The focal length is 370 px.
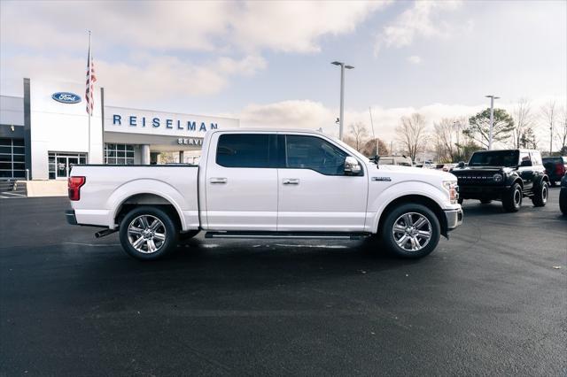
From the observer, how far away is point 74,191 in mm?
5742

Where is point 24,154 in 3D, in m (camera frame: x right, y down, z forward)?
(-24.24, -3.19, 34.62)

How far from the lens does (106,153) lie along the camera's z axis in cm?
3919

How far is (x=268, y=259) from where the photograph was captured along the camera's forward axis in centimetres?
592

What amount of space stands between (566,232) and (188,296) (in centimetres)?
842

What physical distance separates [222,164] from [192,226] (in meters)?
1.08

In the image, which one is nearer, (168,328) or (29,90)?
(168,328)

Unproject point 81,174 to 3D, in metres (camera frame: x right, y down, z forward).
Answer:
(-3.13, -0.21, 5.73)

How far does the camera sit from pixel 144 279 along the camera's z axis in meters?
4.93

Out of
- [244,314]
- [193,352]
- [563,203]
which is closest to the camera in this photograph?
[193,352]

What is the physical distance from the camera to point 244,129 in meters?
5.93

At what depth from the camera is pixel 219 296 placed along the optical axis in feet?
14.1

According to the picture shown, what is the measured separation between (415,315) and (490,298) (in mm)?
1135

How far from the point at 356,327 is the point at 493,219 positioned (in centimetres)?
850

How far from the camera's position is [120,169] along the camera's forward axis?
5750 mm

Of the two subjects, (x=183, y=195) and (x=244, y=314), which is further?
(x=183, y=195)

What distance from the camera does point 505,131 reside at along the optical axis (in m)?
57.9

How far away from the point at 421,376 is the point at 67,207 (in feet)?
49.8

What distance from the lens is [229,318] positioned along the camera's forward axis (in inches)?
145

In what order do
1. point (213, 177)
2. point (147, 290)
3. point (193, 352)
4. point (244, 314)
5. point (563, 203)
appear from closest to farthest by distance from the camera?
1. point (193, 352)
2. point (244, 314)
3. point (147, 290)
4. point (213, 177)
5. point (563, 203)

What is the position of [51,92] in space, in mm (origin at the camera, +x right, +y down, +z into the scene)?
(-20147, -8359, 32188)

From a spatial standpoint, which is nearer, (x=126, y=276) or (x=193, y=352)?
(x=193, y=352)

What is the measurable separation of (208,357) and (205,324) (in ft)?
2.04
